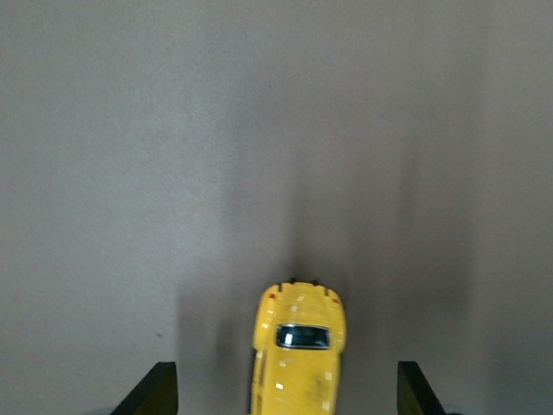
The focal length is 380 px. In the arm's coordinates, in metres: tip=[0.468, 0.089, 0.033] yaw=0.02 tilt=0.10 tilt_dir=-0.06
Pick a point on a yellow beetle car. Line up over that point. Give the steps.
Yellow beetle car: at (299, 334)
Where the gripper would land: (287, 358)
Error right in the image ≈ 0.006 m
Error up in the image ≈ 0.011 m
Image right, in the arm's axes = (cos(yaw), sin(yaw)) = (cos(0.02), sin(0.02)) = (1.000, 0.020)
Image up, in the arm's axes = (-sin(yaw), cos(yaw)) = (-0.020, 1.000)
Move = error right · image right + error up · image up = 0.006 · (1.000, 0.020) + 0.011 · (-0.020, 1.000) = (0.006, 0.011) m
New position = tip + move = (0.468, 0.089) + (0.006, 0.011) = (0.474, 0.100) m
Distance to move = √(0.006² + 0.011²) = 0.013 m
Lined up before moving (within 0.02 m)? 0.013 < 0.02, so yes
